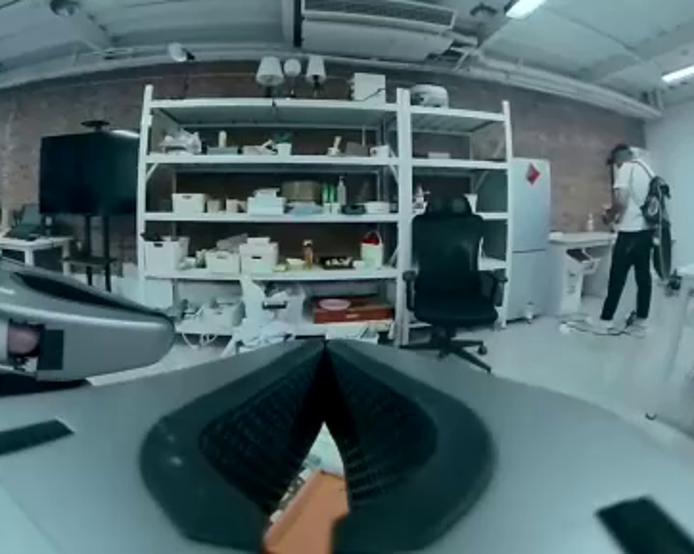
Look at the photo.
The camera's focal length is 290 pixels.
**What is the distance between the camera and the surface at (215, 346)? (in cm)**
approximately 216.1 cm

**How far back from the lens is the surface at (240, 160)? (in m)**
approximately 1.847 m

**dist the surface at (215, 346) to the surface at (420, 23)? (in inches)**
approximately 120.5 in

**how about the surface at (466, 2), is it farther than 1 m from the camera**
yes

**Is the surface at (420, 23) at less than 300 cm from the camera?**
yes

